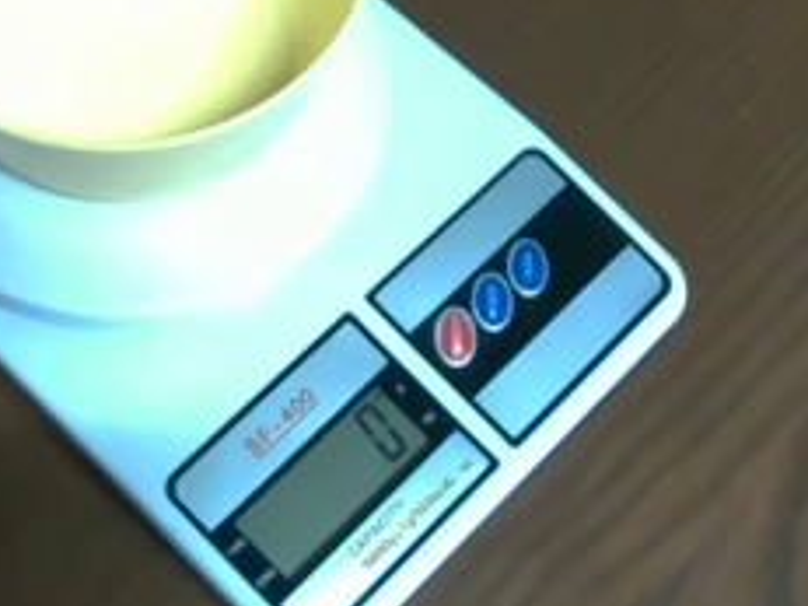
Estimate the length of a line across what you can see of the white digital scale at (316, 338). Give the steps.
Real span ≈ 15.0 cm
Edge pixels: (49, 411), (423, 36)
Span in the image = √((423 − 49)² + (411 − 36)²) = 530 px
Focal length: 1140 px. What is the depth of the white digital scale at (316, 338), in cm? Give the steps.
Depth = focal length × real span ÷ span in the image = 1140 × 15.0 ÷ 530 = 32.3 cm
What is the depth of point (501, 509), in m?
0.301
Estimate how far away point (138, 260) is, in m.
0.279
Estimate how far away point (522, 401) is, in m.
0.295
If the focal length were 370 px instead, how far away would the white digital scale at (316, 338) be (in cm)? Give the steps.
Depth = focal length × real span ÷ span in the image = 370 × 15.0 ÷ 530 = 10.5 cm
